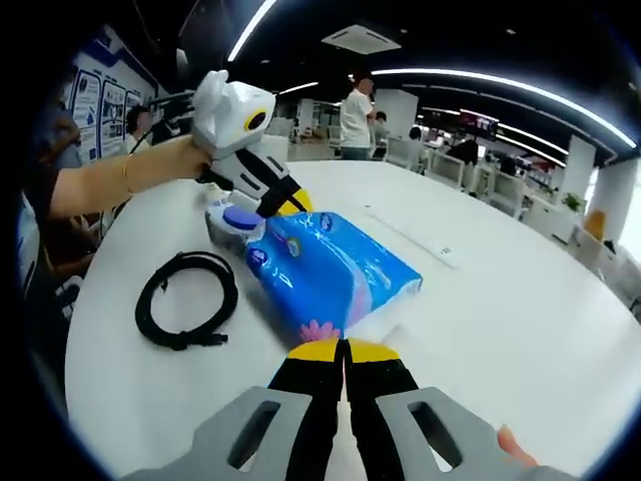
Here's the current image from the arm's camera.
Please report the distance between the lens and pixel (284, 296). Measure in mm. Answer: 163
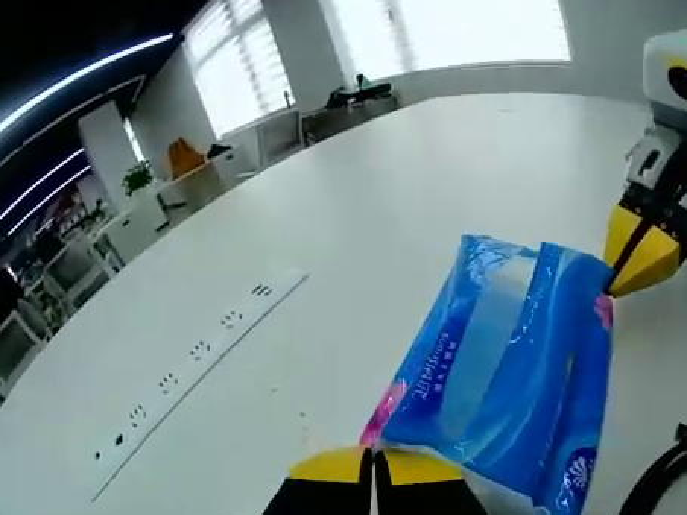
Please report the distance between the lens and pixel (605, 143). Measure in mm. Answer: 429
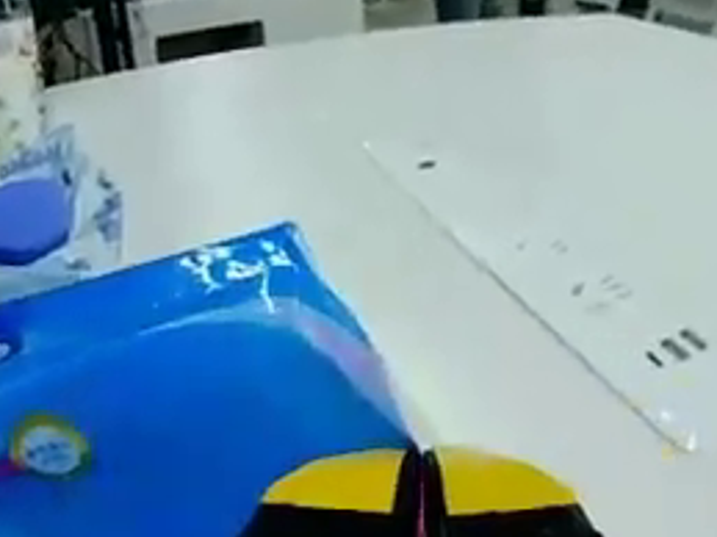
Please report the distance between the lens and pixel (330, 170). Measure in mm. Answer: 364
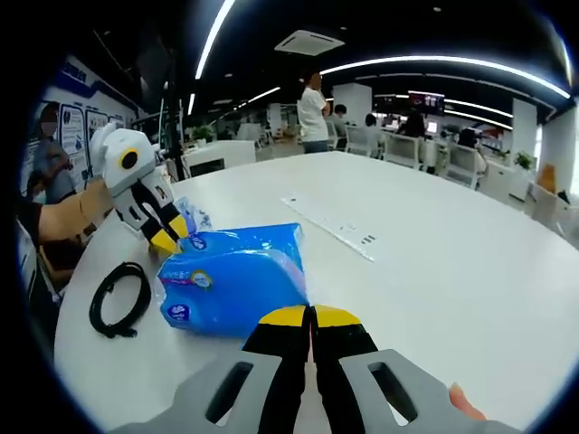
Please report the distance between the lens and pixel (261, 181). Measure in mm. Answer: 556
